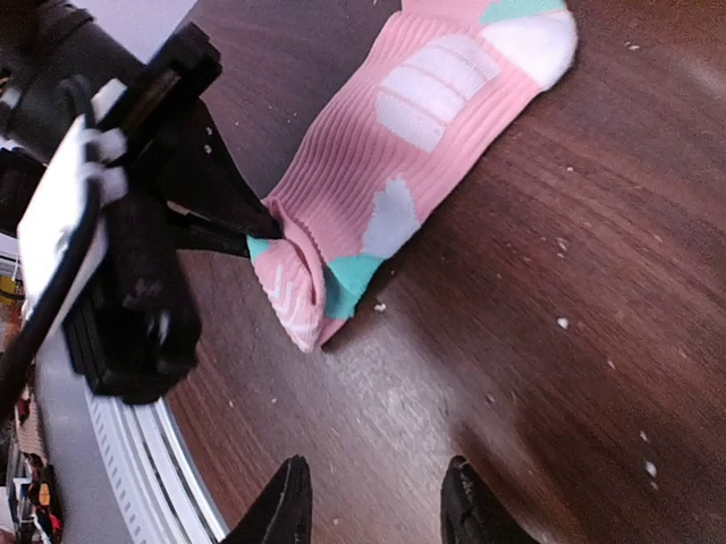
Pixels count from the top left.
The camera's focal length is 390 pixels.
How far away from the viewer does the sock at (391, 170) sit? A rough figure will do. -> Approximately 15 cm.
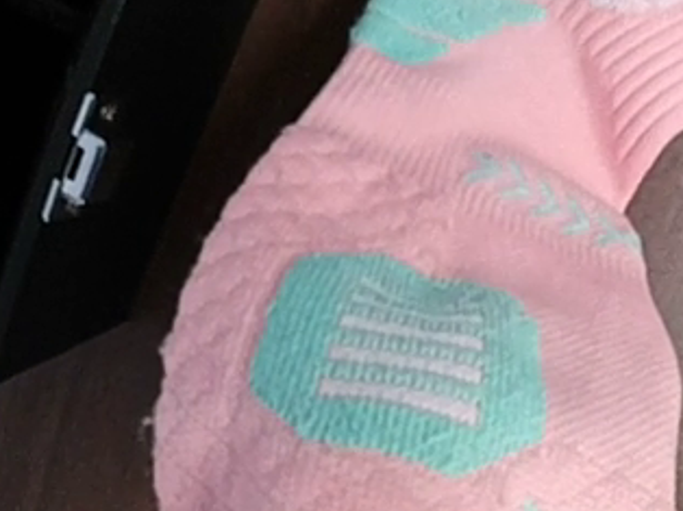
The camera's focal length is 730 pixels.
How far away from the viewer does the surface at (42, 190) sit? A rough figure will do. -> Approximately 15 cm.
